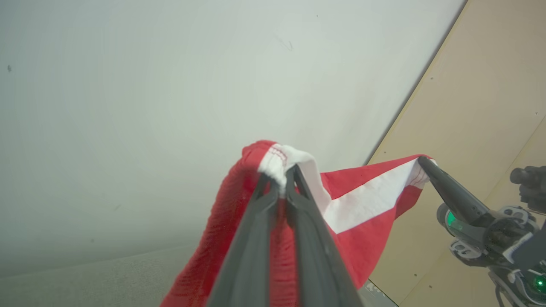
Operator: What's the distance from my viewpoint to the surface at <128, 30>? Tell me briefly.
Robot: 29.4 centimetres, roughly.
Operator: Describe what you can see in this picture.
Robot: Gripper fingers in the foreground hold a red and white piece of fabric against a pale wall, while another robot arm at the right grips the other end of it.
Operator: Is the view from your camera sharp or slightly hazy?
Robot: Slightly hazy
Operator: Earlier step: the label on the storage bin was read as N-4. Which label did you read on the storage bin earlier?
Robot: The storage bin's label was read as N-4.
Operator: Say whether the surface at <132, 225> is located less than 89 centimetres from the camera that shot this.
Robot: yes
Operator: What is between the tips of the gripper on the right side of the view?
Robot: An end of the red and white fabric is between the tips of the gripper on the right.
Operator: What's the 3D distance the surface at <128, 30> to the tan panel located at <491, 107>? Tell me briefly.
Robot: Best guess: 105.6 centimetres.
